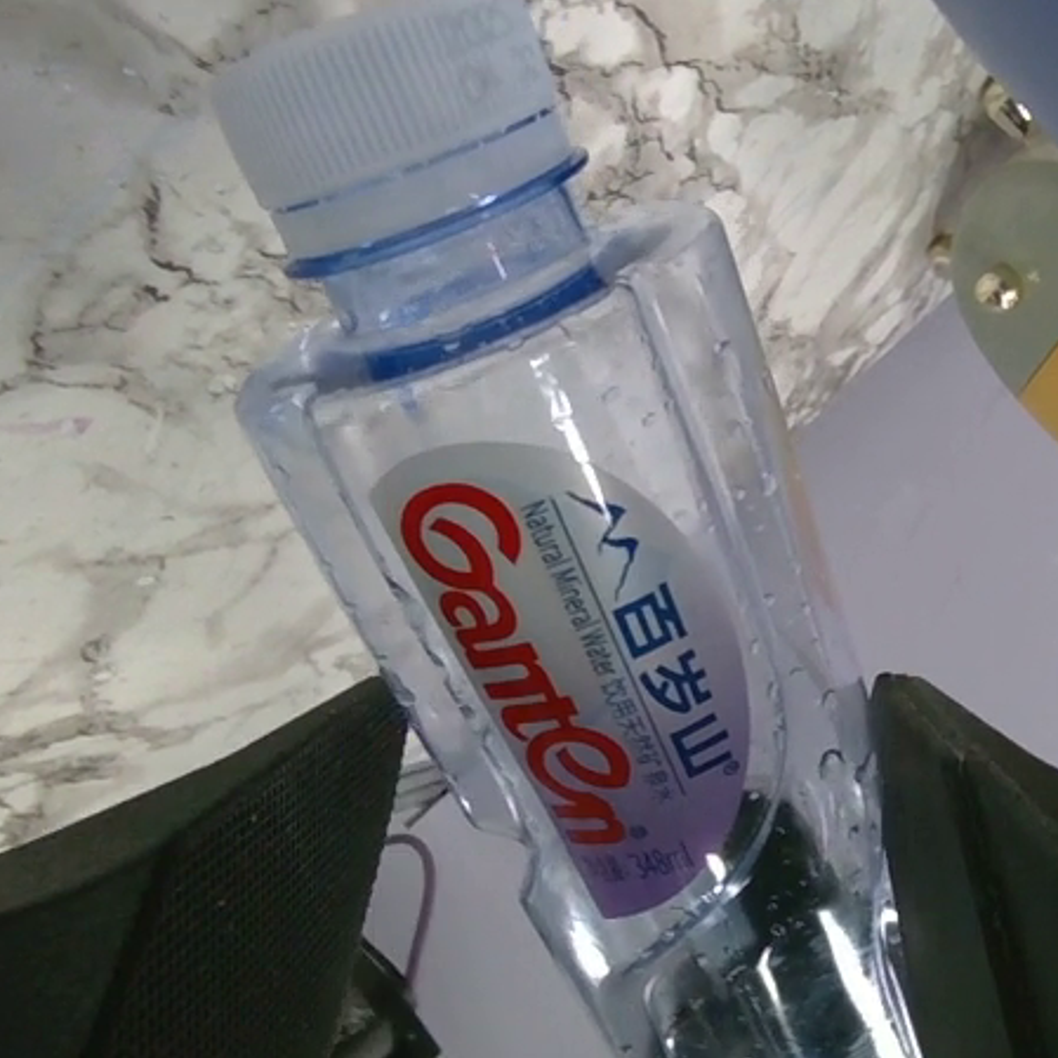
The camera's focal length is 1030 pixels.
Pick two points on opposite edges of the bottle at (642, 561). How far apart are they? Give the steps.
Actual span ~ 4.9 cm
Edges: (374, 648), (805, 509)
Apparent span = sqrt((805 - 374)**2 + (648 - 509)**2) = 453 px
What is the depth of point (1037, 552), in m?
0.742
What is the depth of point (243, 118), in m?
0.087
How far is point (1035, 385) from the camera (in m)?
0.559
